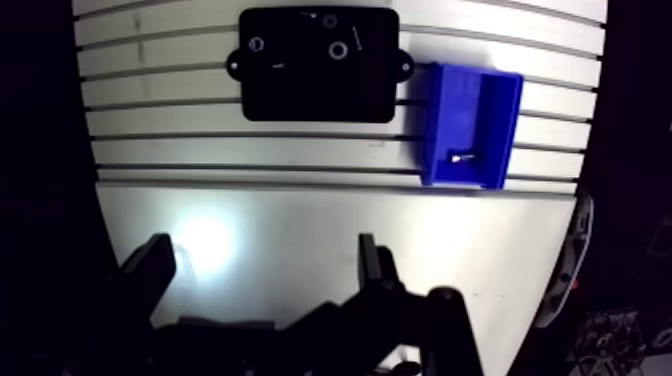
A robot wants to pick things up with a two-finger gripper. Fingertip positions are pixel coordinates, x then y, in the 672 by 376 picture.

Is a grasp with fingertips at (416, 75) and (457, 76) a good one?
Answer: No

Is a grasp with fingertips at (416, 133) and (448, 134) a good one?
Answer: Yes

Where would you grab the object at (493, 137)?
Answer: [[482, 132], [520, 139]]

